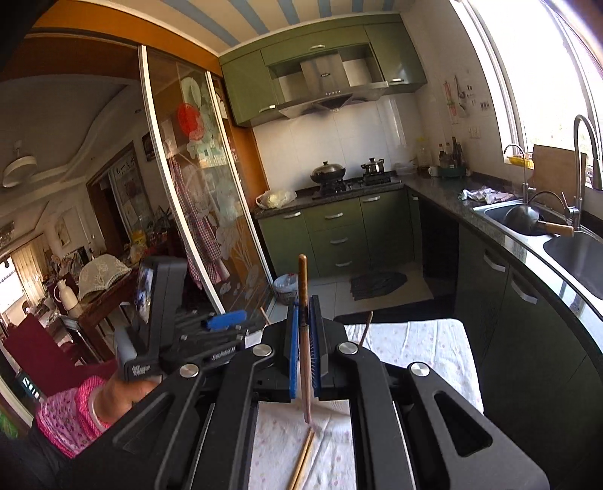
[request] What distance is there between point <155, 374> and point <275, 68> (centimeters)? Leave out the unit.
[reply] 227.4
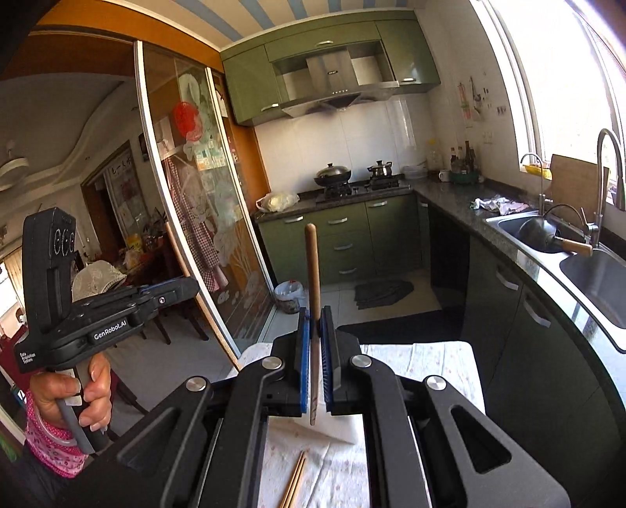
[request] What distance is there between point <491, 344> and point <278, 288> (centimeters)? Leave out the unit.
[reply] 165.6
